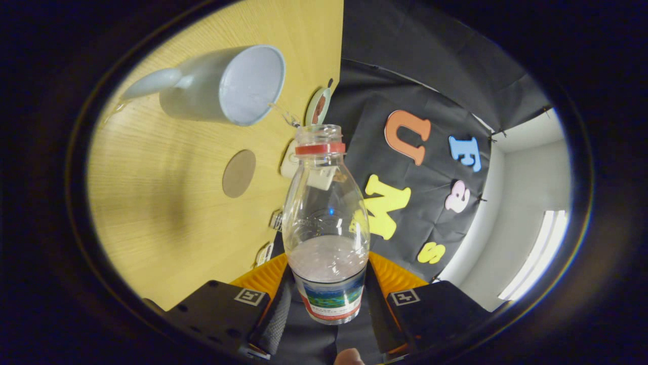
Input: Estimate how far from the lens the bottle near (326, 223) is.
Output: 9.1cm
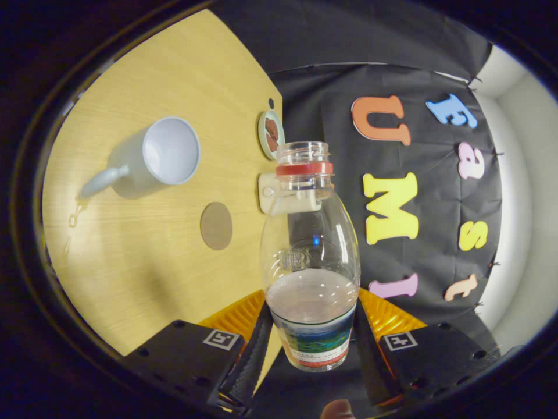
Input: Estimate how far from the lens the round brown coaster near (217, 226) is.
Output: 39.4cm
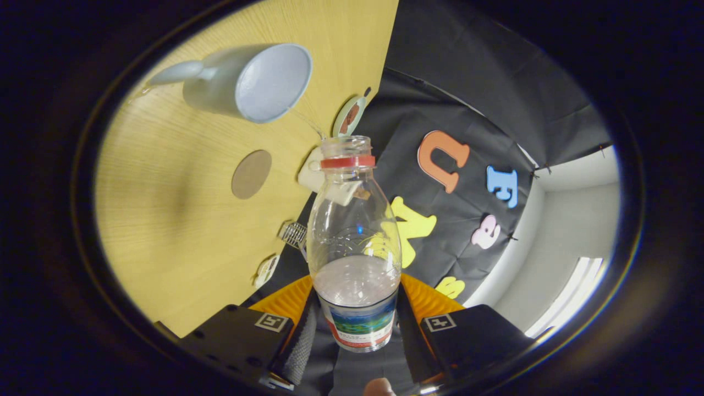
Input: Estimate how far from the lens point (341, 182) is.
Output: 9.6cm
